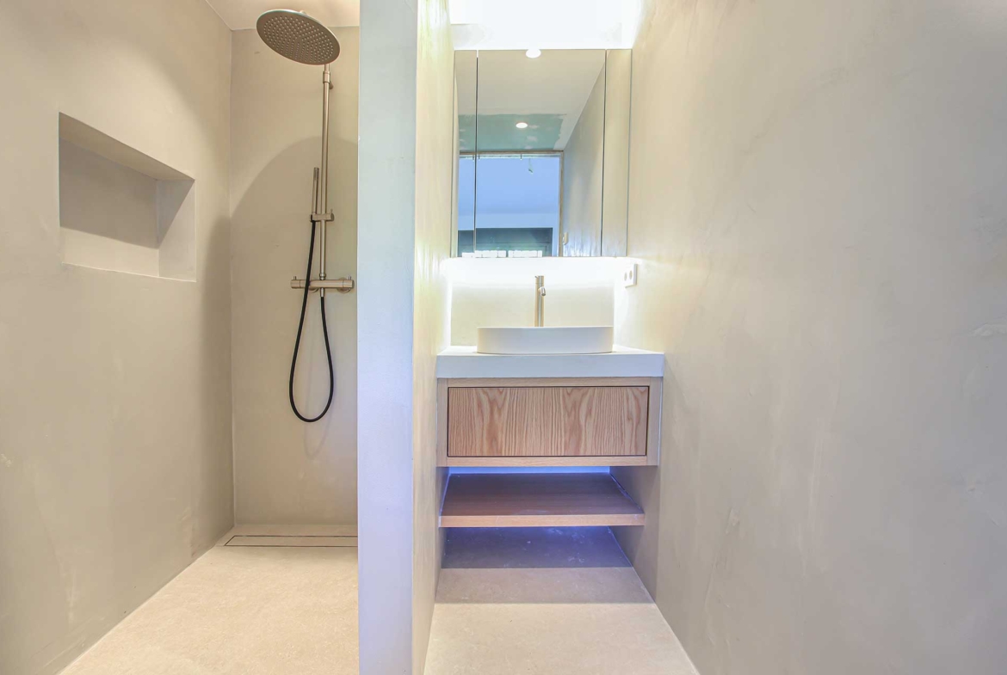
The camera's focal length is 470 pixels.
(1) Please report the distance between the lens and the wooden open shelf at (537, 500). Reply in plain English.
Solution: The wooden open shelf at (537, 500) lies at roughly 66.6 in from the camera.
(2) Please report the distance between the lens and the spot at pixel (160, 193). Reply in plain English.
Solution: The spot at pixel (160, 193) lies at roughly 70.3 in from the camera.
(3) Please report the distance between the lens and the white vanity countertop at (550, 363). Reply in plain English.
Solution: The white vanity countertop at (550, 363) lies at roughly 60.0 in from the camera.
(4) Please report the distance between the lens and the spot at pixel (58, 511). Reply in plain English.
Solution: The spot at pixel (58, 511) lies at roughly 51.6 in from the camera.
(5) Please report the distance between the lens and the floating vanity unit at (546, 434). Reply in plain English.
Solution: The floating vanity unit at (546, 434) lies at roughly 61.1 in from the camera.
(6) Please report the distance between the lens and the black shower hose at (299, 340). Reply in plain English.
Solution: The black shower hose at (299, 340) lies at roughly 78.4 in from the camera.
